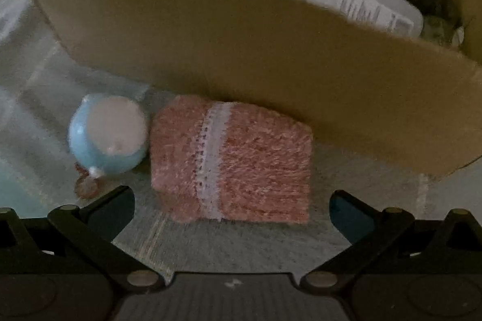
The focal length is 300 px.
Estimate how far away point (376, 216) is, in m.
0.091
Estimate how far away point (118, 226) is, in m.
0.109
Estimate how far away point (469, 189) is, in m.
0.163
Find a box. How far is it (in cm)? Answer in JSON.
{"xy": [413, 103], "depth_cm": 11.4}
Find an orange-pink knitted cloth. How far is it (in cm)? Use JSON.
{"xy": [221, 160], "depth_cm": 14.1}
